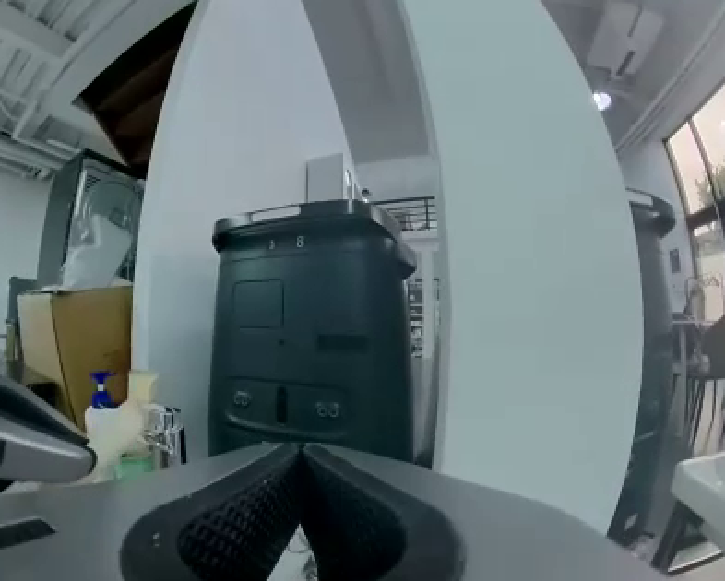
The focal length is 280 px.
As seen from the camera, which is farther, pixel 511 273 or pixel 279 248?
pixel 279 248

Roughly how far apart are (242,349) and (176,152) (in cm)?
70.6

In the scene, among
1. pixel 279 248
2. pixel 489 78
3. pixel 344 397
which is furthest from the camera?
pixel 279 248

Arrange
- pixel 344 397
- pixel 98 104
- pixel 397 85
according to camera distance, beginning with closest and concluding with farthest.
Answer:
pixel 344 397 < pixel 98 104 < pixel 397 85

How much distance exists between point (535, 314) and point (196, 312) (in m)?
0.943

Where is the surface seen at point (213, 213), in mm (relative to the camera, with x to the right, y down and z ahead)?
(-556, -307, 945)

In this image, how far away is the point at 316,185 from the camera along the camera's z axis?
1.863 m

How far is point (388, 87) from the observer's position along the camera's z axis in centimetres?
414.4

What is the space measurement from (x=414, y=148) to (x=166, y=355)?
6.073 meters

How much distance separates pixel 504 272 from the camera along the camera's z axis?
27.2 cm

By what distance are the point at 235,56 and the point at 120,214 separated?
1.116m

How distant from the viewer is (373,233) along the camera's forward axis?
68.1 cm

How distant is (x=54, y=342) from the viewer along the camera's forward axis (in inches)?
18.04

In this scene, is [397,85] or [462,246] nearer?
[462,246]

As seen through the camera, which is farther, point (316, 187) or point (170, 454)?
point (316, 187)

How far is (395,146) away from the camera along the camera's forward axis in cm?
556.6

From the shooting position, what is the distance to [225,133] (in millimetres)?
1015

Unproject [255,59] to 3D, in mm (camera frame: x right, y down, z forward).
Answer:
(-520, -1292, 1230)

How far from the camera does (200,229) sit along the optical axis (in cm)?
87.3

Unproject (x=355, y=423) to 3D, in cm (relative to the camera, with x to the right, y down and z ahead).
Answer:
(-0.9, 30.3, 60.2)

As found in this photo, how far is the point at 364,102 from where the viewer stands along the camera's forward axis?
14.506ft

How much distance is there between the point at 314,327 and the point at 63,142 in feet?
10.546

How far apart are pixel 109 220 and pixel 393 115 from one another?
4.923m
